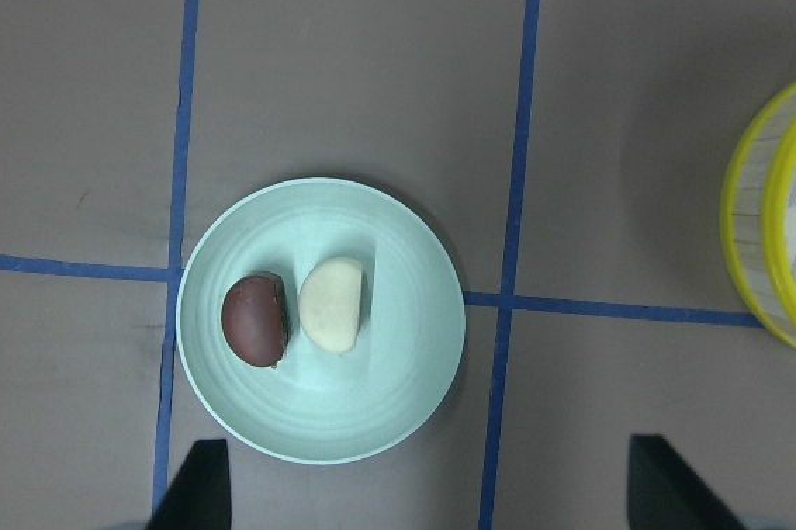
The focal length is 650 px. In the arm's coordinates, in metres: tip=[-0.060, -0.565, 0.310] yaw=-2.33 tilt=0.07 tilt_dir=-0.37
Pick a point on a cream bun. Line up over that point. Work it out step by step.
Cream bun: pixel (334, 305)
Where the gripper would land: (403, 282)
Error right in the image ≈ -0.046 m
Error up in the image ≈ -0.009 m
Image right, in the arm's axes = (cos(yaw), sin(yaw)) = (cos(-2.33), sin(-2.33)) = (-0.688, -0.725)
Image up, in the arm's axes = (-sin(yaw), cos(yaw)) = (0.725, -0.688)
Move = error right × image right + error up × image up = -0.046 × (-0.688, -0.725) + (-0.009) × (0.725, -0.688) = (0.025, 0.040) m
Goal = tip + move = (-0.060, -0.565) + (0.025, 0.040) = (-0.035, -0.525) m
Length of the move = √(0.025² + 0.040²) = 0.047 m
Lined up to begin with (within 0.02 m)? 0.047 ≥ 0.02, so no
